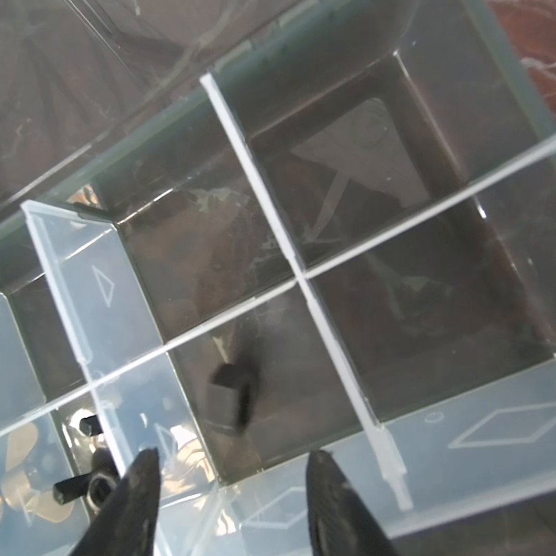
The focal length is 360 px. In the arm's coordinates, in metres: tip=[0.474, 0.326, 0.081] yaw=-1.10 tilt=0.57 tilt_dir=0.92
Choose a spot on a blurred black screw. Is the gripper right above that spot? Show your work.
Blurred black screw: pixel (237, 393)
Where the gripper would land: (263, 392)
Error right in the picture ≈ -0.009 m
Error up in the picture ≈ 0.002 m
Picture right, in the arm's axes = (cos(yaw), sin(yaw)) = (cos(-1.10), sin(-1.10)) = (0.454, -0.891)
Picture up, in the arm's axes = (-sin(yaw), cos(yaw)) = (0.891, 0.454)
Move = error right × picture right + error up × picture up = -0.009 × (0.454, -0.891) + 0.002 × (0.891, 0.454) = (-0.002, 0.009) m
New position = tip + move = (0.474, 0.326) + (-0.002, 0.009) = (0.472, 0.335) m
Length of the move = √((-0.002)² + 0.009²) = 0.009 m
Lined up (within 0.02 m)? 0.009 < 0.02, so yes
